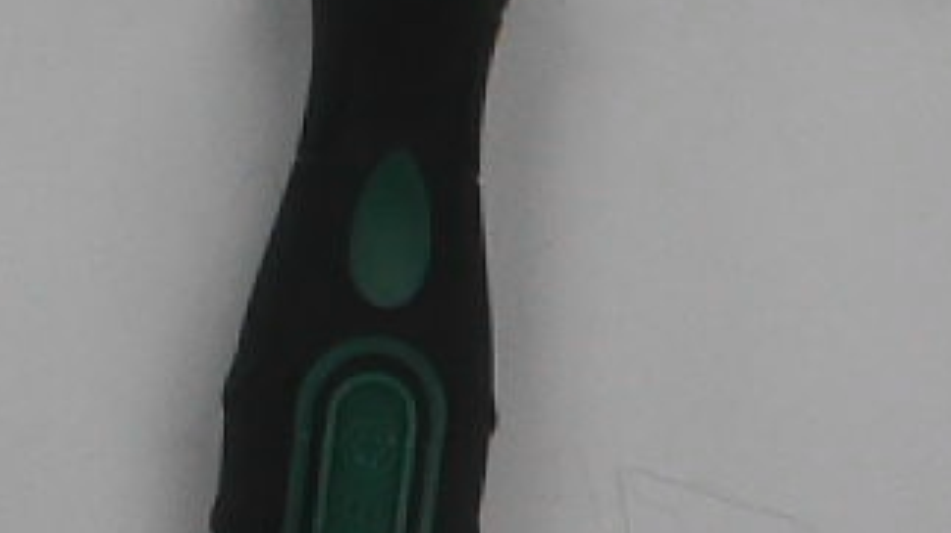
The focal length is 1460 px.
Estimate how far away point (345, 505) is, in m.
0.176
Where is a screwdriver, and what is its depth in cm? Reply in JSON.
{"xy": [360, 384], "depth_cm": 17.5}
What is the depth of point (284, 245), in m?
0.186
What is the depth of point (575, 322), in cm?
19.7
